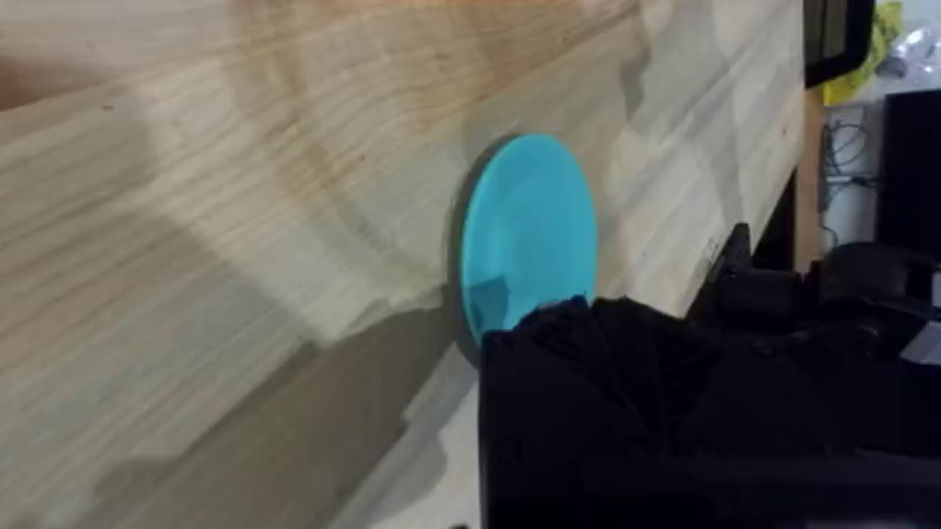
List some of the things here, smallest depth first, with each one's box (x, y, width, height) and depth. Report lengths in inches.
turquoise plate: [460, 135, 138, 209]; 10.0 in
black cable: [823, 110, 47, 66]; 76.9 in

